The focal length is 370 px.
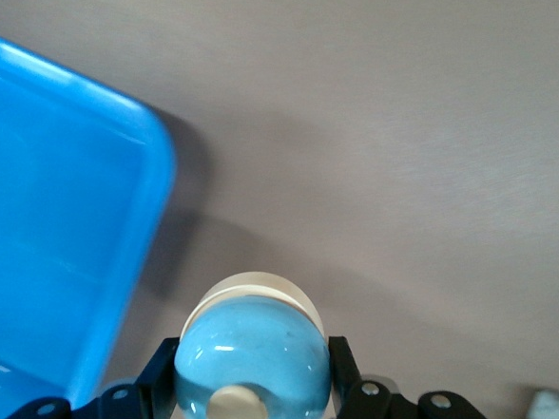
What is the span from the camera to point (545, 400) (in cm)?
21.5

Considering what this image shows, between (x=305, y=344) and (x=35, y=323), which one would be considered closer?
(x=305, y=344)

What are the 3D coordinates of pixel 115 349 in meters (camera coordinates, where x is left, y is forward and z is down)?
(0.114, 0.251, 0.097)

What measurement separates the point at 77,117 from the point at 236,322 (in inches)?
6.81

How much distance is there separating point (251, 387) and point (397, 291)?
13.9 cm

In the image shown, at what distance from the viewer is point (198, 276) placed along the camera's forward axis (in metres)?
0.237

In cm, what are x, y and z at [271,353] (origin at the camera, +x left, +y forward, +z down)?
(0.3, 11.8, 4.7)

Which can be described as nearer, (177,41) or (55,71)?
(55,71)

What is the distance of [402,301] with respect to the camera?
227 millimetres

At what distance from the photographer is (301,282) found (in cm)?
23.2

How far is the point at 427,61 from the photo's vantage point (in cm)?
20.3

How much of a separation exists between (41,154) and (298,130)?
16.1cm

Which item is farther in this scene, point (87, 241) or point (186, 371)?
point (87, 241)

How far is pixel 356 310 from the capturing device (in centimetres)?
23.1

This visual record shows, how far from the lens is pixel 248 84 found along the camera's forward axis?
0.702ft

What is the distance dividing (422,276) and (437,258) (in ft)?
0.045

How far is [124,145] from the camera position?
223 millimetres
